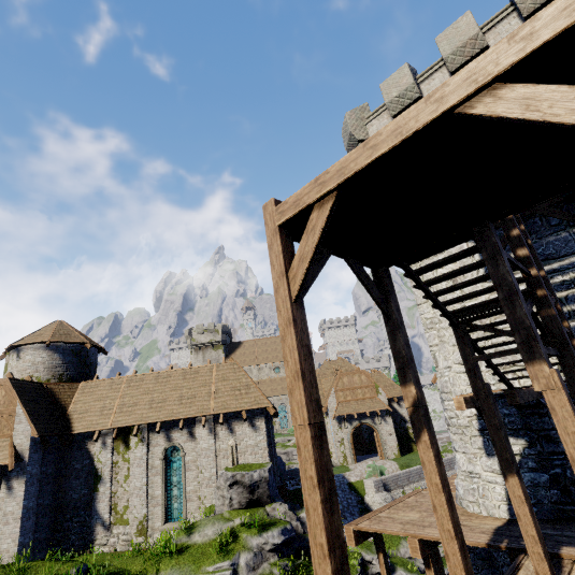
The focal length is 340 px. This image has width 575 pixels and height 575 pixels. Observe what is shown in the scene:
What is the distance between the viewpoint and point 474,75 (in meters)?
3.37

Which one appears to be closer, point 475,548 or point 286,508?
point 475,548

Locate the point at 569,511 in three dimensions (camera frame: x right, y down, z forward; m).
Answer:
(7.64, 6.08, 9.77)

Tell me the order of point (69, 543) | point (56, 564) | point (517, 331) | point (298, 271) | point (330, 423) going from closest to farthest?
point (298, 271), point (517, 331), point (56, 564), point (69, 543), point (330, 423)

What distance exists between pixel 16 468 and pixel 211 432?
9612 millimetres

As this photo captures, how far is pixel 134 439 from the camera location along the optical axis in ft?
64.3

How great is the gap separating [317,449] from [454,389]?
9.70 meters

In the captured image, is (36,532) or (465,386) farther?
(36,532)

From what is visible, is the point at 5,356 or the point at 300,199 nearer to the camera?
the point at 300,199

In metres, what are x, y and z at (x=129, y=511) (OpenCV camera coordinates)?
(-8.63, 12.14, 18.34)

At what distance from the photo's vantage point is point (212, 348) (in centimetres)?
6373

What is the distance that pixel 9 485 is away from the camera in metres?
16.2

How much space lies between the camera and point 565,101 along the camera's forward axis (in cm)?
290

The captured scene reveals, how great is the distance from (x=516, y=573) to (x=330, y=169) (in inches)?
355

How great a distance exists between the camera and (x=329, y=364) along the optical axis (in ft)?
162

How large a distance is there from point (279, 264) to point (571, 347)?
5.98 meters

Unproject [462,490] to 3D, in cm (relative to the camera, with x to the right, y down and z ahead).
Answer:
(571, 665, 1158)

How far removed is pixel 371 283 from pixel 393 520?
9.01 m

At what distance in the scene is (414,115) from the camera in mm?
3762

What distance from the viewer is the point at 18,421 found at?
1724 centimetres

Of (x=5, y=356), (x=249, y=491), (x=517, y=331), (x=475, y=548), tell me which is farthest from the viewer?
(x=5, y=356)

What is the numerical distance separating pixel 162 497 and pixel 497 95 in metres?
22.2

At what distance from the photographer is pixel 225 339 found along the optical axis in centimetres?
6416
